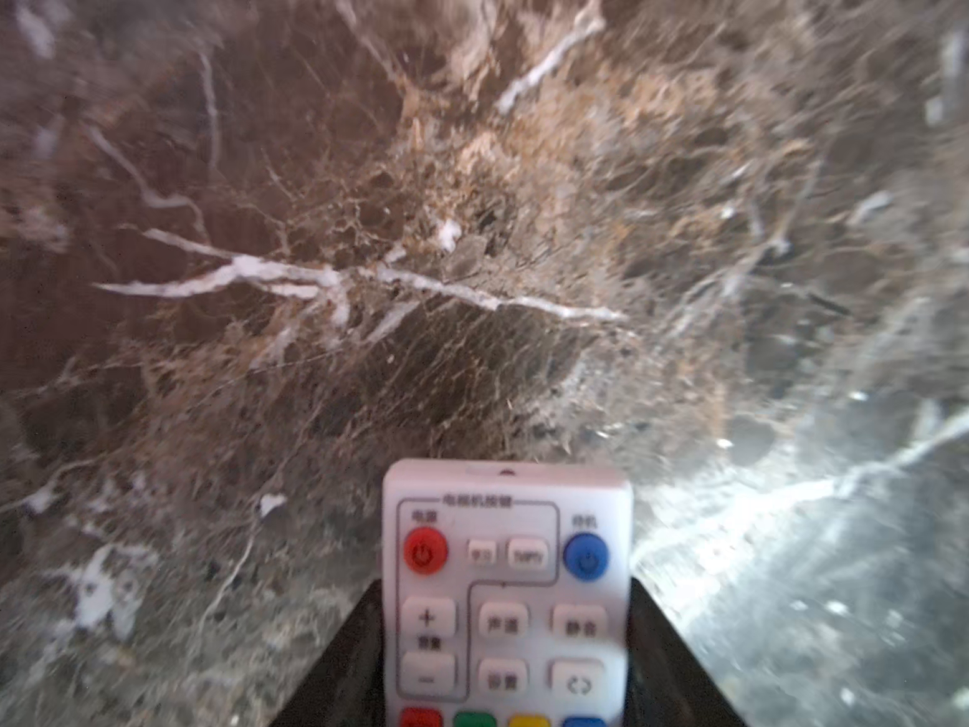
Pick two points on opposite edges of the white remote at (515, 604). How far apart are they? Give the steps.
True size ~ 4.7 cm
Opposite edges: (383, 602), (627, 606)
Apparent size = sqrt((627 - 383)**2 + (606 - 602)**2) = 244 px
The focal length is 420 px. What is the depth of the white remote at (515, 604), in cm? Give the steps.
Depth = focal length * true size / apparent size = 420 * 4.7 / 244 = 8.1 cm
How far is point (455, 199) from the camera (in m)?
0.14
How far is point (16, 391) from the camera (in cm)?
13.7
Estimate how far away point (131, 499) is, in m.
0.14
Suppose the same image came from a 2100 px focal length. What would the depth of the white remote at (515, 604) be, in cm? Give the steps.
Depth = focal length * true size / apparent size = 2100 * 4.7 / 244 = 40.5 cm
